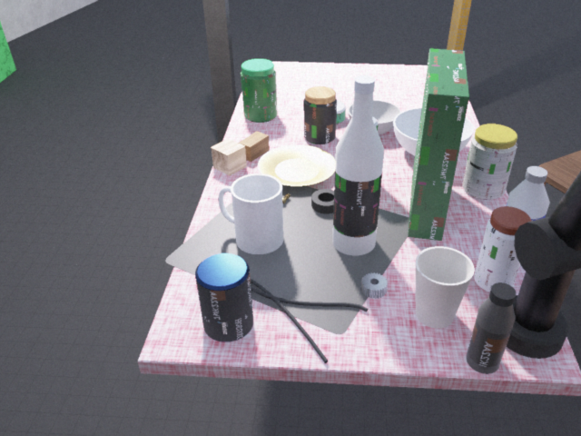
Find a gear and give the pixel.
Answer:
(374, 285)

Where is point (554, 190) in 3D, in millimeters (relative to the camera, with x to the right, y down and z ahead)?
(1141, -120, 2313)

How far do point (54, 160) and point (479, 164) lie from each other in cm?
214.4

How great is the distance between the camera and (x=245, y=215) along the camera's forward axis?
0.89 m

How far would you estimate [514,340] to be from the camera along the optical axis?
74.3 cm

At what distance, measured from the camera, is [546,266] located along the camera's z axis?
656mm

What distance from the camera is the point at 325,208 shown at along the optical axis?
1.02 meters

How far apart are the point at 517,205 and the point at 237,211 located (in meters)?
0.45

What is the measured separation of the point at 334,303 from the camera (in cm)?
83.1

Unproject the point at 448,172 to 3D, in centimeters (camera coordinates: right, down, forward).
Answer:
(25.7, -7.4, 87.3)

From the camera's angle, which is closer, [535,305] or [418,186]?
[535,305]

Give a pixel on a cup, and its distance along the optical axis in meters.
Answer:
(437, 295), 0.746 meters

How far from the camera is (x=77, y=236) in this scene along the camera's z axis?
6.940 feet

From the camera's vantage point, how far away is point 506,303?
659mm

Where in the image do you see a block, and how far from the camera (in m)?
(229, 157), 1.117 m

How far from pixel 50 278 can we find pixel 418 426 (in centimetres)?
132.0

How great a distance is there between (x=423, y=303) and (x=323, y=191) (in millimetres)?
353

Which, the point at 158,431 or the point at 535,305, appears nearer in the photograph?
the point at 535,305

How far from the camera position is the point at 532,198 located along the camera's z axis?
32.54 inches

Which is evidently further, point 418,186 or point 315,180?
point 315,180

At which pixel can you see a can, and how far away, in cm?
(225, 297), 72.7 cm
